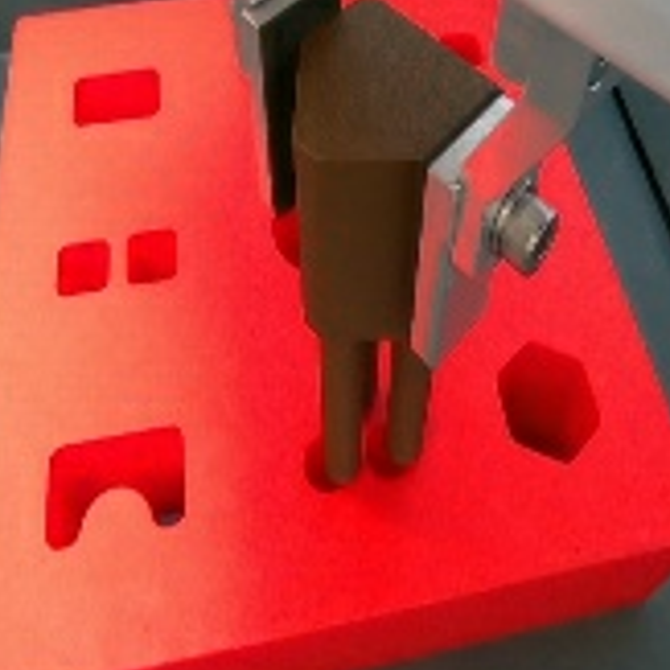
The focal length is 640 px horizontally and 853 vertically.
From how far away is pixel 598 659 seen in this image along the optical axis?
8.94 inches

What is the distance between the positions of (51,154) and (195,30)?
8.0 cm

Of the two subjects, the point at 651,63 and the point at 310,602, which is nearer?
the point at 651,63

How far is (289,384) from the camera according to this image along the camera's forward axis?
0.706ft

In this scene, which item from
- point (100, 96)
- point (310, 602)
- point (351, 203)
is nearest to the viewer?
point (351, 203)

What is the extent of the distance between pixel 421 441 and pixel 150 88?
18.0 cm

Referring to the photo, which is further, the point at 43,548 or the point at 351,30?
the point at 43,548

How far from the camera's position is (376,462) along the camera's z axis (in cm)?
20.6

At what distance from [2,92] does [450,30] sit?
236mm

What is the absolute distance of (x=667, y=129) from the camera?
0.332 m

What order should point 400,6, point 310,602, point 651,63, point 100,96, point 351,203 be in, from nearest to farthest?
1. point 651,63
2. point 351,203
3. point 310,602
4. point 100,96
5. point 400,6

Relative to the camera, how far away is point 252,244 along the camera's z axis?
0.792ft

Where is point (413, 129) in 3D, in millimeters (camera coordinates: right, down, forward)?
(15, -29, 124)

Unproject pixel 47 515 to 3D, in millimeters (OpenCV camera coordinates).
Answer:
(-88, 42, 193)

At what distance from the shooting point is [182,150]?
26.2 cm

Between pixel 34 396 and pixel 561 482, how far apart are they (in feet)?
0.564

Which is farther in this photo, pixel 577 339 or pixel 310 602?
pixel 577 339

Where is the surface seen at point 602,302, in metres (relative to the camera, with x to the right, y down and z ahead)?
(0.099, -0.009, 0.236)

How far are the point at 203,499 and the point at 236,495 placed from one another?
1.0 centimetres

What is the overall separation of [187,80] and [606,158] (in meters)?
0.217

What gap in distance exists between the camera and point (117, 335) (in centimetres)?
22.1

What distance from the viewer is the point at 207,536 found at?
0.191 metres

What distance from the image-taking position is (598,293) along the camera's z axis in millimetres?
238
